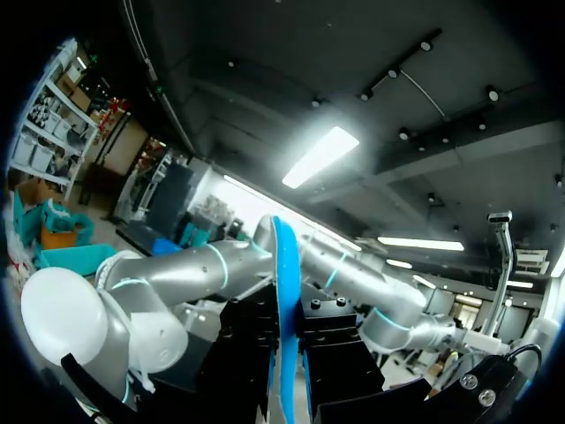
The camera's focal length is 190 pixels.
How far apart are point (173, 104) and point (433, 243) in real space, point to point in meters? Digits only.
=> 5.90
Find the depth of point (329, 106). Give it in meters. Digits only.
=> 2.10
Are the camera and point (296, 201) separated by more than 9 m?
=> no
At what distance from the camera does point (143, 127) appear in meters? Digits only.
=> 2.76
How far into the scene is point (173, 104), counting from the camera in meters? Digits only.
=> 2.71
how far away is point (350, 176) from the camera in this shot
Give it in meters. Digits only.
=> 3.17
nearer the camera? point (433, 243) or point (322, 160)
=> point (322, 160)
